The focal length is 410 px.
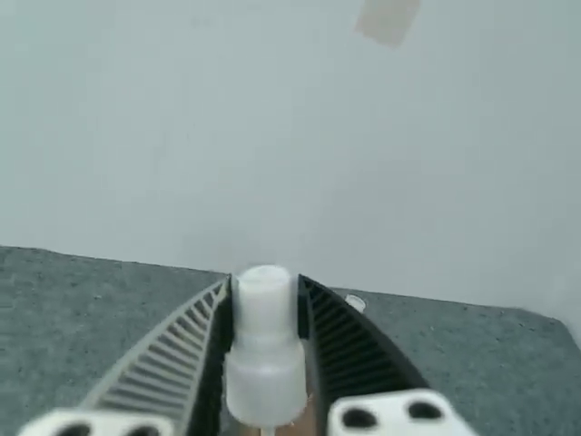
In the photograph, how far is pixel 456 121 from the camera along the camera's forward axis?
532 millimetres

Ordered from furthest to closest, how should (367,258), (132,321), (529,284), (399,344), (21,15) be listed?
(529,284), (367,258), (399,344), (132,321), (21,15)

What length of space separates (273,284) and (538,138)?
1.910ft

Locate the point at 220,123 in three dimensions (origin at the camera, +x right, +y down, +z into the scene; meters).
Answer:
(-0.079, -0.112, 0.469)

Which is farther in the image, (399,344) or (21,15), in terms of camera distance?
(399,344)

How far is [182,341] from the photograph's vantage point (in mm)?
96

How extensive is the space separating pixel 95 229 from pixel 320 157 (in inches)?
11.52

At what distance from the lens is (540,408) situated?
547 mm

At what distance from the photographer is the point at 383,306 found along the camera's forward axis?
630mm

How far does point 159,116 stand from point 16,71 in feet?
0.449

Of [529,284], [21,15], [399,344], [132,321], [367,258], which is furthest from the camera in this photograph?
[529,284]

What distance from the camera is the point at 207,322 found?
0.104 meters

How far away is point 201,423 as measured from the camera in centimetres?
7.9

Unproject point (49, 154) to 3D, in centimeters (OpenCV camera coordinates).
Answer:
(-26.0, -7.2, 44.6)

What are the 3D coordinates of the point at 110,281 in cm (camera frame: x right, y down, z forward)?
(-21.4, 7.1, 49.0)

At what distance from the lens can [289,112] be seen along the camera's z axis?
18.89 inches

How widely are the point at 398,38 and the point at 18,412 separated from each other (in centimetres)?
51.4

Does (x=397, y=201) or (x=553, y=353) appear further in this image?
(x=553, y=353)

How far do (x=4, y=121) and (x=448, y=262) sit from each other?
63.3 centimetres

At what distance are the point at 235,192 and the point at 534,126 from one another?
1.351 feet

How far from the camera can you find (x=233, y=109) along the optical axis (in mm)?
464

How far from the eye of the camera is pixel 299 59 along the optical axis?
0.451 m

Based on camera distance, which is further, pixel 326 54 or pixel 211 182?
pixel 211 182
